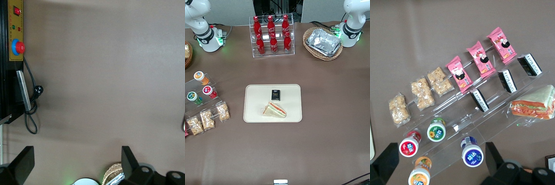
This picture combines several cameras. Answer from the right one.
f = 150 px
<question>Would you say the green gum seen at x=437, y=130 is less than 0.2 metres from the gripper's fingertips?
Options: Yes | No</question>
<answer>No</answer>
